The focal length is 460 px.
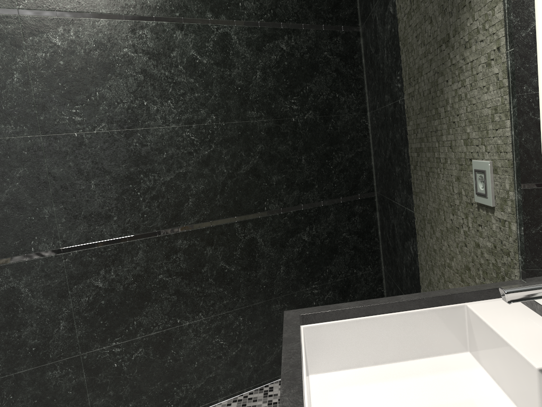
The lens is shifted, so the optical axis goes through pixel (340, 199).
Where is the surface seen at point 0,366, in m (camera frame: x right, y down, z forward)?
(-1.58, 0.78, 2.16)

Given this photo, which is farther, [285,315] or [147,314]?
[147,314]

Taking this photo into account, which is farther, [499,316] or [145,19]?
[145,19]

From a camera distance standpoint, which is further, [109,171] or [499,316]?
[109,171]

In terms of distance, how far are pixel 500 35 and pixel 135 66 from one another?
76.4 inches

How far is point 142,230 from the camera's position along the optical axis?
246 cm

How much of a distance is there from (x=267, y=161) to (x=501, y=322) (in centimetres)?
203

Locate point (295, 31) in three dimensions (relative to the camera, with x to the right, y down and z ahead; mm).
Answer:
(-277, -1046, 2875)

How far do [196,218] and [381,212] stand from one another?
3.98 feet

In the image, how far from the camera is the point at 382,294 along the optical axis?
3352 millimetres

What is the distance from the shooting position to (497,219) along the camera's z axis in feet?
4.29

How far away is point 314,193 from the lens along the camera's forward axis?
9.87 feet

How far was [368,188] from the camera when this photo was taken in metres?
3.24

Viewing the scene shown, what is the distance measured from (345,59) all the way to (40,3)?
1.71m

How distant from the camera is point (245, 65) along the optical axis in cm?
271

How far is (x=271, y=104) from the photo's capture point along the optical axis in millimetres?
2814

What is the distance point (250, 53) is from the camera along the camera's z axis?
2726 mm

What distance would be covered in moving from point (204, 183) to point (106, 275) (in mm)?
694

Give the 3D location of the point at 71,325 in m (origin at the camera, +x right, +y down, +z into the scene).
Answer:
(-1.34, 0.62, 2.30)

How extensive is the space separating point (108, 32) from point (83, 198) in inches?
33.2

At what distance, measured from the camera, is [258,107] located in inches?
109

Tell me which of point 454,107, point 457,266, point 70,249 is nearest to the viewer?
point 454,107

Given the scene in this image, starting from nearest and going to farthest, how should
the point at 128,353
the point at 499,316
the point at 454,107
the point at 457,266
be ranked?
the point at 499,316 < the point at 454,107 < the point at 457,266 < the point at 128,353
